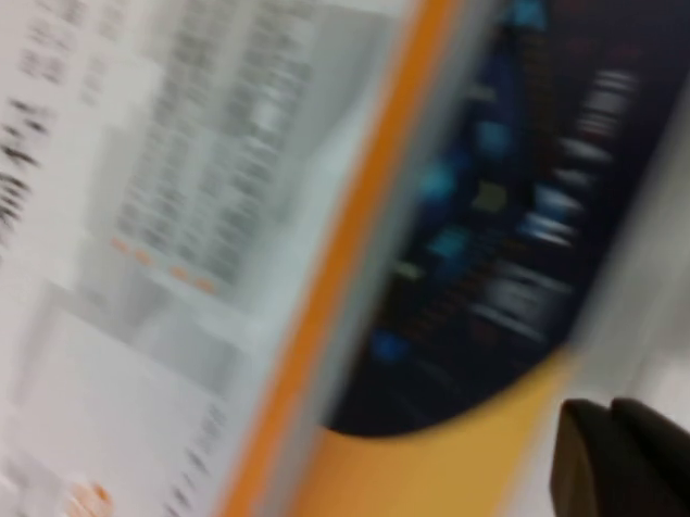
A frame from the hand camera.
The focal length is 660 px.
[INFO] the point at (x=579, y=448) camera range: 10.2 cm
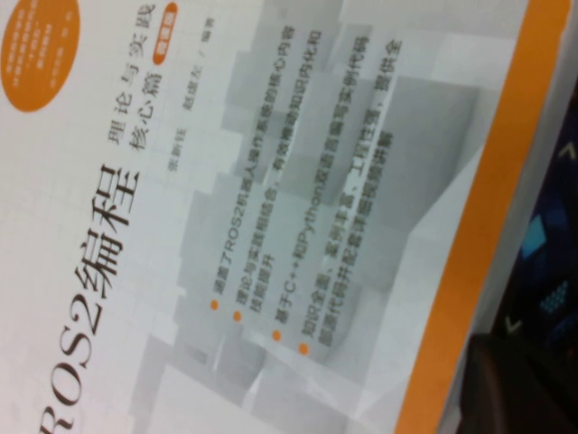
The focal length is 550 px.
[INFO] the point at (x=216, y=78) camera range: 14.9 cm
